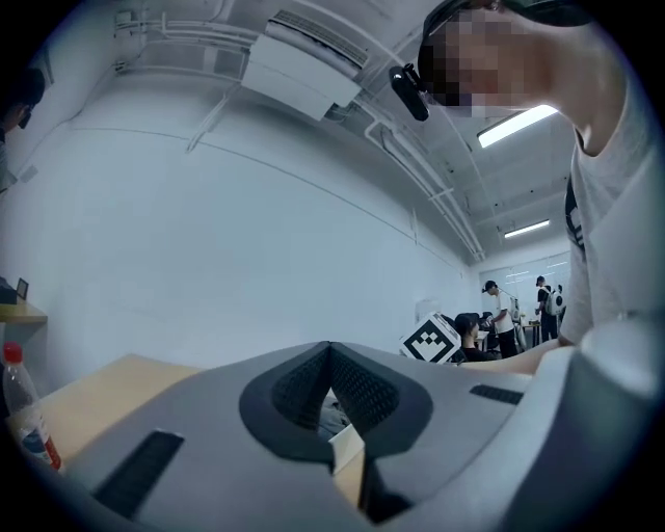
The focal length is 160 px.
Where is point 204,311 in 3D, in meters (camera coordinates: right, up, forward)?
(-0.687, -0.249, 0.690)

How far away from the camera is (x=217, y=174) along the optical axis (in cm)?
84.4

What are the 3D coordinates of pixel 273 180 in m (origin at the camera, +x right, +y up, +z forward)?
(-0.445, 0.650, 1.077)

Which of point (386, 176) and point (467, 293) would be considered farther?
point (467, 293)

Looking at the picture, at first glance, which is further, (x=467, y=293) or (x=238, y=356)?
(x=467, y=293)

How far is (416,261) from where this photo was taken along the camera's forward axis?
6.631ft

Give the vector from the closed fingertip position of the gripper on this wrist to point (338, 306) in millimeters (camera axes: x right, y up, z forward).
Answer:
(39, -260, 1063)

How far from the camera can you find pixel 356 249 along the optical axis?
1.407 meters

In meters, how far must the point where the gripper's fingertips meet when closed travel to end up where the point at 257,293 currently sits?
0.895

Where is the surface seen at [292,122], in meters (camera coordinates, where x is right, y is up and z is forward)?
(-0.428, 1.553, 1.327)

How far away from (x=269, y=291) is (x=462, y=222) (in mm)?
3494

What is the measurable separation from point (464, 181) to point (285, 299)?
4193mm

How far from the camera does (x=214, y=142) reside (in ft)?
2.770

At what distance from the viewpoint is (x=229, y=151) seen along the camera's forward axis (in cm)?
90.6

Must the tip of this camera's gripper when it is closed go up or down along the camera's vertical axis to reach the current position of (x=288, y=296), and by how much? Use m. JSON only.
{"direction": "down", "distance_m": 0.150}

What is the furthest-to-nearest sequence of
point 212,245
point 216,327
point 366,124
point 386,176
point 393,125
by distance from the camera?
1. point 386,176
2. point 366,124
3. point 393,125
4. point 212,245
5. point 216,327

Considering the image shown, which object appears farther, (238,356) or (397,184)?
(397,184)

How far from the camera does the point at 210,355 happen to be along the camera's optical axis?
2.130ft

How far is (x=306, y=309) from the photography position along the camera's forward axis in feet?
3.356

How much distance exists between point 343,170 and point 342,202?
44.3 cm

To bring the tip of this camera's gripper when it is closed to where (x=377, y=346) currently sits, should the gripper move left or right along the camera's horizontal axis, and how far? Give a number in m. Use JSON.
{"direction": "right", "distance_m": 0.410}

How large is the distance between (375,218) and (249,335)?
5.213 feet

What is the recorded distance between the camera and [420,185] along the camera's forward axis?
1.850 meters

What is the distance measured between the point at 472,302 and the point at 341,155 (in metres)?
5.272

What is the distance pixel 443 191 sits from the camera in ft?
6.077

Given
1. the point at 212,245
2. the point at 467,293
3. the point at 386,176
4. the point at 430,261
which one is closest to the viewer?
the point at 212,245

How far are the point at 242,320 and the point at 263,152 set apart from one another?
127.9 cm
